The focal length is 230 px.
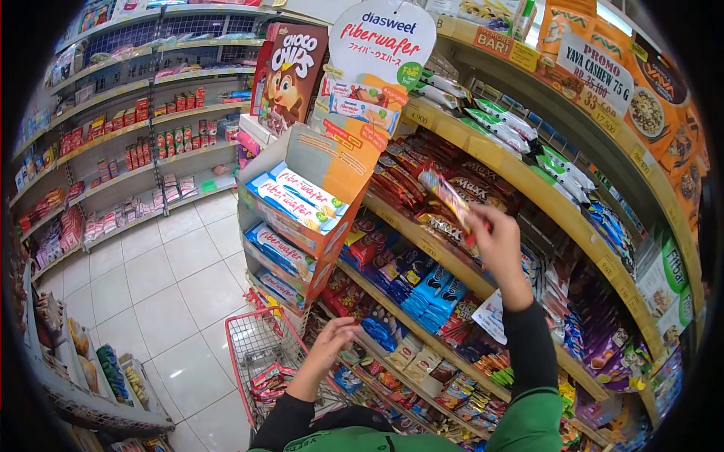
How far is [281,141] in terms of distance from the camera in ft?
1.03

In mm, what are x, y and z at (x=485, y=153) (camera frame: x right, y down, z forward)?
(183, -112, 297)

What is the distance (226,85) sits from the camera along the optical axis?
1.29 meters

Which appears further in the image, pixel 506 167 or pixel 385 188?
pixel 385 188

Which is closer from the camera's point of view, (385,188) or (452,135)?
(452,135)

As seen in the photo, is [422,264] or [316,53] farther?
[422,264]

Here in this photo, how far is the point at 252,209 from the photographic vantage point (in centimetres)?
28.9

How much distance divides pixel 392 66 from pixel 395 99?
45 mm

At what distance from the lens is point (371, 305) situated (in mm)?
730

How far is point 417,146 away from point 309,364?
0.49 m

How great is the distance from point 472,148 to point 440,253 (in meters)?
0.20

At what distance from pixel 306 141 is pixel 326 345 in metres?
0.32

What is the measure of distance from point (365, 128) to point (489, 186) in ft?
0.99

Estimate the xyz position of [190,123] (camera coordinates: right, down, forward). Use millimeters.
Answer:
(-1151, -711, 1120)

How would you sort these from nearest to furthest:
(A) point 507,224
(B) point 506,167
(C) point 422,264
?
(A) point 507,224 < (B) point 506,167 < (C) point 422,264

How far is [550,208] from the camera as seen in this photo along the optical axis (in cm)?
26.1

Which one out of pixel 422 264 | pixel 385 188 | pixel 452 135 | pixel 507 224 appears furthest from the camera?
pixel 422 264

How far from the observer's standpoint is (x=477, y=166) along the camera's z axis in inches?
17.69

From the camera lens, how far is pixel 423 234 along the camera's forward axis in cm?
42.3

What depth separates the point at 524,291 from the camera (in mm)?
225

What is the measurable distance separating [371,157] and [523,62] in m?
0.27

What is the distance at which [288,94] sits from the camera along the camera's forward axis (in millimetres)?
372

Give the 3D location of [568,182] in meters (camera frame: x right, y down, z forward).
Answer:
(0.305, -0.069, 0.234)
